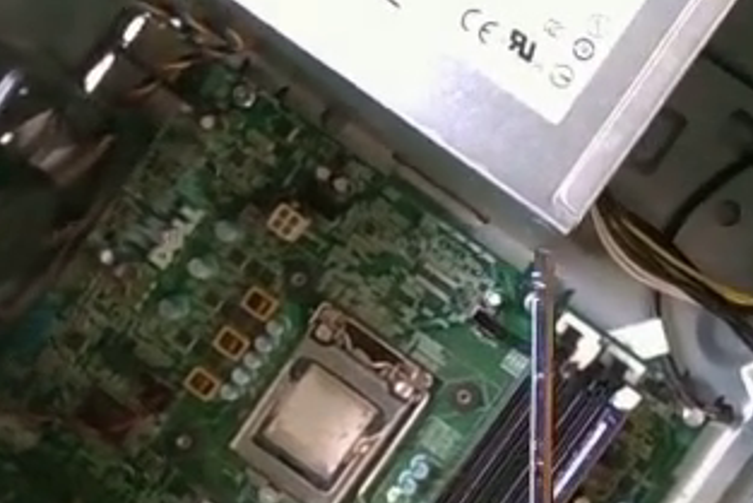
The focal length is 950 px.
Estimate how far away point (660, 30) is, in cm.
20.8
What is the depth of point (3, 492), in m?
0.312
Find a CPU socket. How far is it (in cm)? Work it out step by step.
Location: (345, 398)
Endpoints: (282, 490), (381, 341)
Size in pixels = √((381 - 282)² + (490 - 341)²) = 179 px
Actual size ≈ 6.6 cm
Distance = focal length · actual size / size in pixels = 950 · 6.6 / 179 = 35.0 cm
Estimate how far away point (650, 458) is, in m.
0.357
